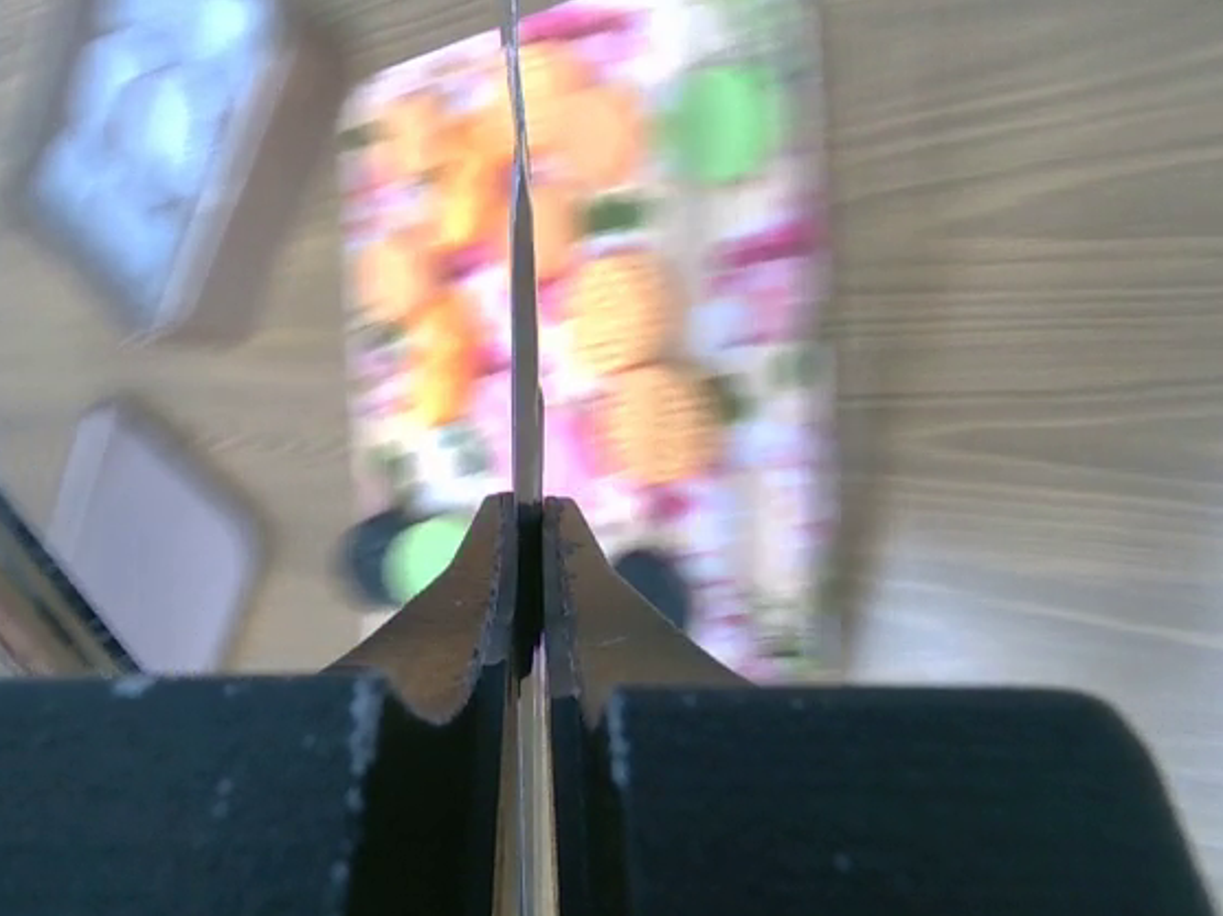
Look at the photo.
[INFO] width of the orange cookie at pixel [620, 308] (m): 0.046
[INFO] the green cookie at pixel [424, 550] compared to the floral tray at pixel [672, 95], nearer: floral tray
